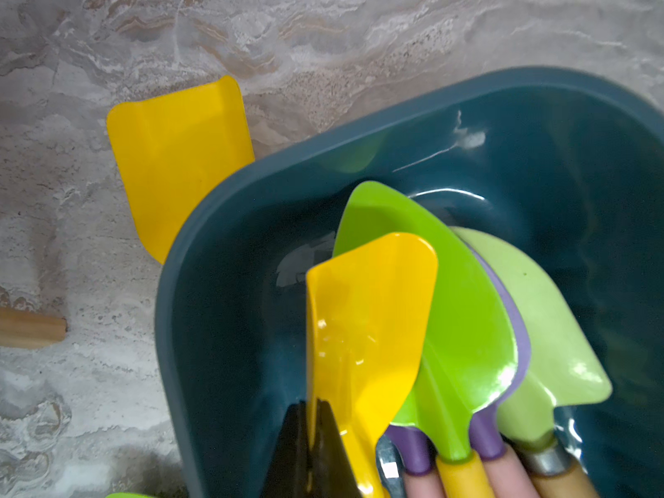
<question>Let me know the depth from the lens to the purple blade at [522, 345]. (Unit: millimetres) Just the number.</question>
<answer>116</answer>
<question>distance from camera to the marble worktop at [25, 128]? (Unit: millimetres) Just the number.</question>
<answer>145</answer>
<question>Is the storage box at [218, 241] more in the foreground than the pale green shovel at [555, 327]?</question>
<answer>Yes.</answer>
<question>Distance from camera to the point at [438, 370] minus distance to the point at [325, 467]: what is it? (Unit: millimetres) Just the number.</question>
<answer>48</answer>
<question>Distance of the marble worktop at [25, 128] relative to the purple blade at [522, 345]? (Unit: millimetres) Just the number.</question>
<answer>270</answer>
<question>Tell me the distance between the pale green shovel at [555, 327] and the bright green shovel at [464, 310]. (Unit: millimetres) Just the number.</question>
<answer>46</answer>
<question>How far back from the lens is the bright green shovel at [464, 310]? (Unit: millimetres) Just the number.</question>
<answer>107</answer>
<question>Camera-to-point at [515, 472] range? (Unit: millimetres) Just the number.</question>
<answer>119</answer>
